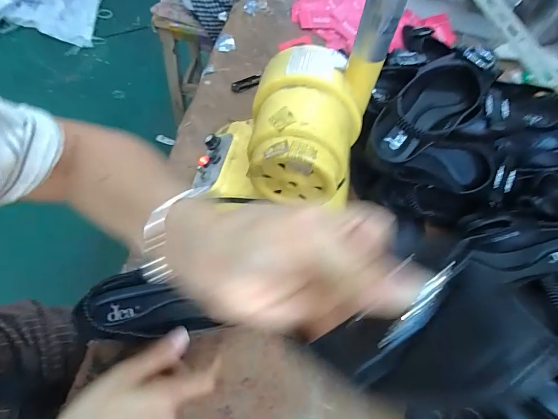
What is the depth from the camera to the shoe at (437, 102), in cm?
42.1
